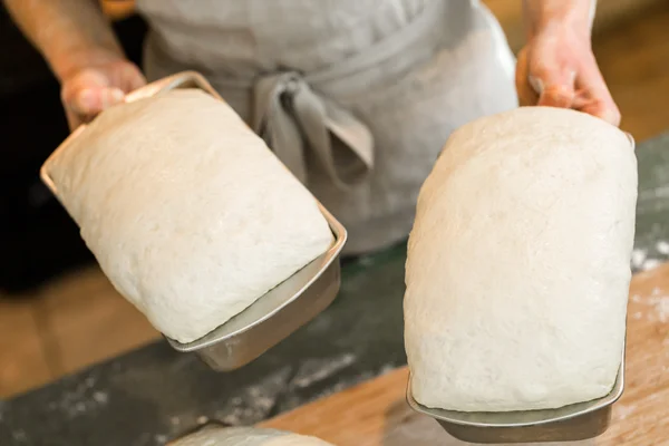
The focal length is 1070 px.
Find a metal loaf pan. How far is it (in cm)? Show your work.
Location: (272, 303)
Endpoints: (136, 91), (288, 335)
Size in the image = √((288 − 136)² + (335 − 91)²) = 287 px
True size ≈ 20.2 cm
Distance from the camera = focal length × true size ÷ size in the image = 1070 × 20.2 ÷ 287 = 75.3 cm
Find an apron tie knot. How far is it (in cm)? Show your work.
Location: (310, 129)
Endpoints: (254, 86), (368, 174)
Size in the image = √((368 − 254)² + (174 − 86)²) = 144 px
True size ≈ 12.7 cm
Distance from the camera = focal length × true size ÷ size in the image = 1070 × 12.7 ÷ 144 = 94.4 cm
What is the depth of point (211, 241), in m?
0.730
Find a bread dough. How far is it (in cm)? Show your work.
Location: (522, 263)
Endpoints: (486, 410), (560, 109)
Size in the image = √((560 − 486)² + (410 − 109)²) = 310 px
True size ≈ 20.0 cm
Distance from the camera = focal length × true size ÷ size in the image = 1070 × 20.0 ÷ 310 = 69.0 cm
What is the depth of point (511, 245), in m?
0.691
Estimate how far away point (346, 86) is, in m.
0.949
